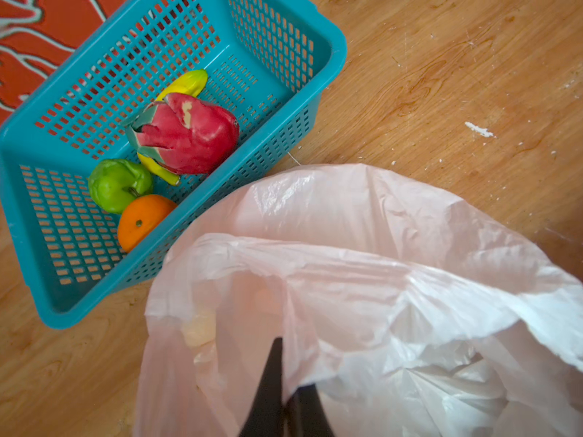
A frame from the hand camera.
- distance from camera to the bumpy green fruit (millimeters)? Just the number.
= 283
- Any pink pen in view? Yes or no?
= No.
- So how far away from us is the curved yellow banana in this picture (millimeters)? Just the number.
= 328
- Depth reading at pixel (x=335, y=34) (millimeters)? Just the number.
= 206
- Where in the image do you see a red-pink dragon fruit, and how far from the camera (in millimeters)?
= (x=187, y=136), 248 millimetres
